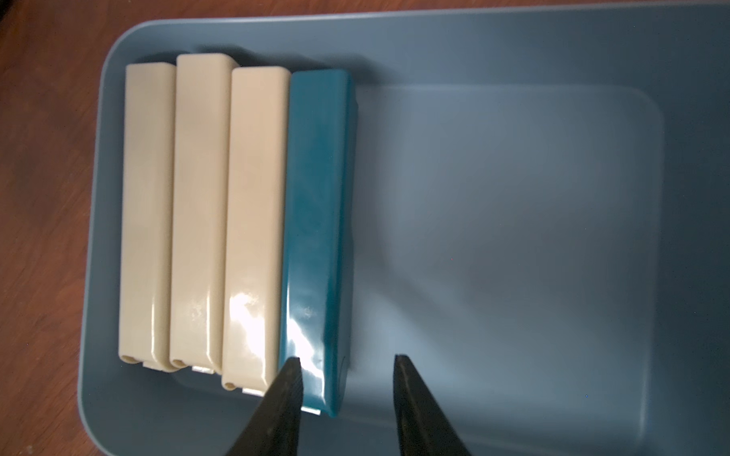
**Question:** Quick one: the surface at (x=122, y=284) or the surface at (x=380, y=423), which is farther out from the camera?
[1] the surface at (x=122, y=284) [2] the surface at (x=380, y=423)
**Answer:** 2

**Question:** From the viewpoint of this shot, is the teal bar @ (x=317, y=216) under 20 centimeters away?
[1] Yes [2] No
**Answer:** 1

**Question:** I need to know: is the surface at (x=637, y=284) over 20 centimeters from the camera?
[1] No [2] Yes
**Answer:** 1

**Question:** camera to the surface at (x=614, y=76) distance pls
[1] 26.3 centimeters [2] 6.1 centimeters [3] 2.9 centimeters [4] 12.7 centimeters
**Answer:** 4

**Question:** Depth reading at the surface at (x=501, y=385)?
[1] 36.0 centimeters [2] 14.3 centimeters [3] 22.7 centimeters
**Answer:** 2

